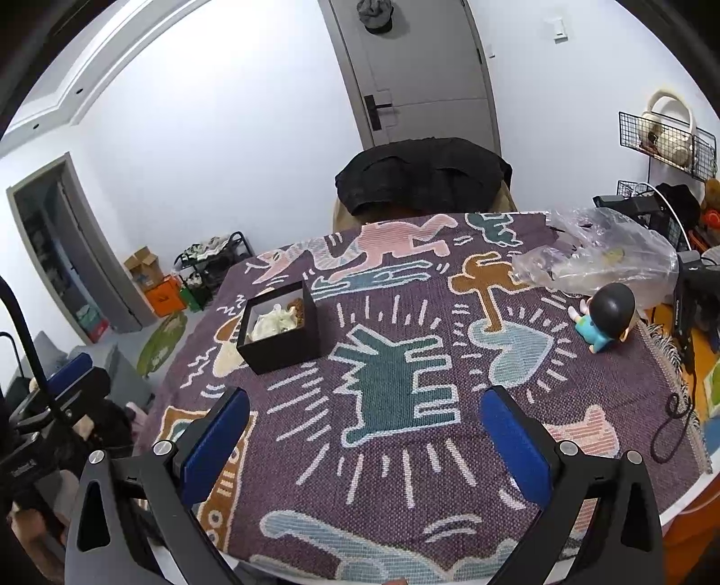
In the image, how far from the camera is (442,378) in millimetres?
303

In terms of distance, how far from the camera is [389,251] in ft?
1.801

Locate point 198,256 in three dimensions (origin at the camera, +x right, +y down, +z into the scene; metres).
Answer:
(-1.236, -0.395, 1.774)

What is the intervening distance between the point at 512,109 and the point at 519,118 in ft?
0.312

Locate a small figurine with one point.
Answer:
(603, 317)

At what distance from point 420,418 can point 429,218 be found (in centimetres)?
42.0

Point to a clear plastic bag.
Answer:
[598, 252]

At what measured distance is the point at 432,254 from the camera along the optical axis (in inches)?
19.80

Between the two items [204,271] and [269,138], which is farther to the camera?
[204,271]

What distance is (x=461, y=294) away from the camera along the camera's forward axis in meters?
0.400

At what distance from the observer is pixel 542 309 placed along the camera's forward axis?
1.094 feet

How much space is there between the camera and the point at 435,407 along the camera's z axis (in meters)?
0.276

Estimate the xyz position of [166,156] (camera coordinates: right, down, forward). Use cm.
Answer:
(-148.1, -115.0, 144.3)

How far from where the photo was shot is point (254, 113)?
1.344 m

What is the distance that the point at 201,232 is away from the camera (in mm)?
1882

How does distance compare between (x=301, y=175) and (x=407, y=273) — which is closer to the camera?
(x=407, y=273)

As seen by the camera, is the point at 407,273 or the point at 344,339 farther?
the point at 407,273

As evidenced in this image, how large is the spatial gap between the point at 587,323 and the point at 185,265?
7.582ft

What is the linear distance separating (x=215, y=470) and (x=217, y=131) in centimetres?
205.0
